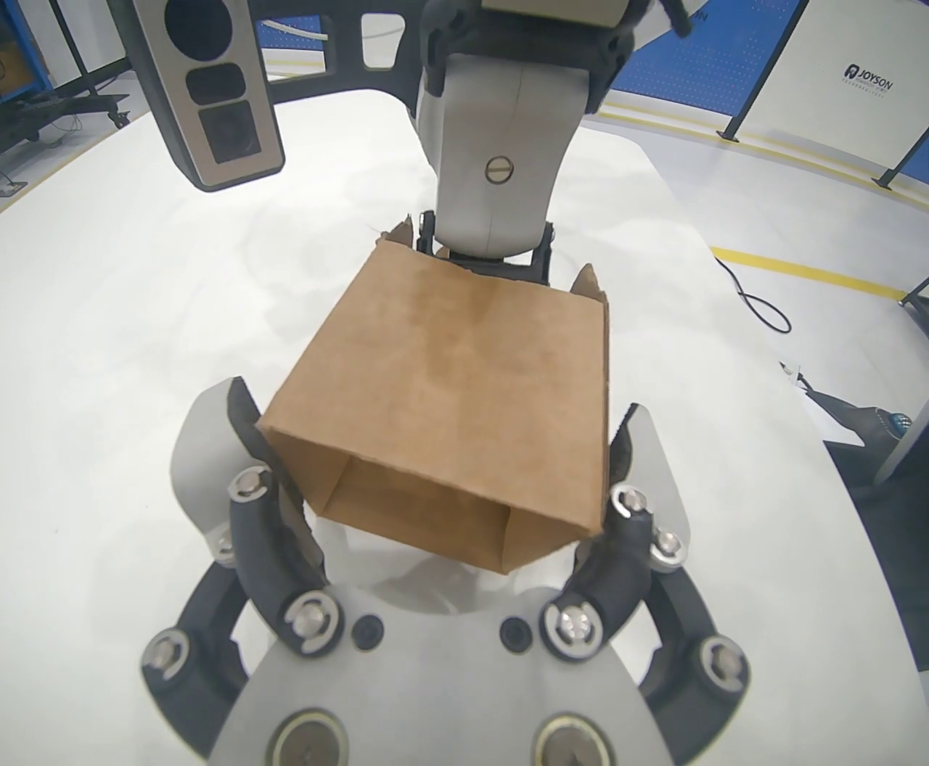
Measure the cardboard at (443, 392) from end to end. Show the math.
True size: about 7.9 cm
Edge pixels: (302, 356), (606, 435)
Apparent size = sqrt((606 - 302)^2 + (435 - 356)^2) = 314 px
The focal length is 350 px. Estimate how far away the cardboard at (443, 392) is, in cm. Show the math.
Depth = focal length * true size / apparent size = 350 * 7.9 / 314 = 8.8 cm
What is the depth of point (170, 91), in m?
0.089
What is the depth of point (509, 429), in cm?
8.3
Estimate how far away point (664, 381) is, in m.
0.211
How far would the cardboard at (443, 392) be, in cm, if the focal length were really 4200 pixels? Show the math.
Depth = focal length * true size / apparent size = 4200 * 7.9 / 314 = 105.7 cm
